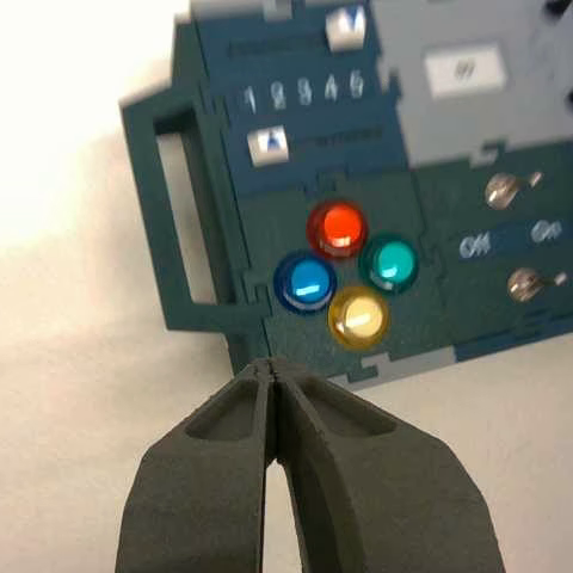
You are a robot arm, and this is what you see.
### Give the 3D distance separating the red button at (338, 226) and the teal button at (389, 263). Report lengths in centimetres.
3.3 cm

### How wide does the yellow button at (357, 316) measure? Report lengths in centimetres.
3.2 cm

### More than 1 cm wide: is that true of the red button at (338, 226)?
yes

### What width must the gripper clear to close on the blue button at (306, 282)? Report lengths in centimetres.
3.0 cm

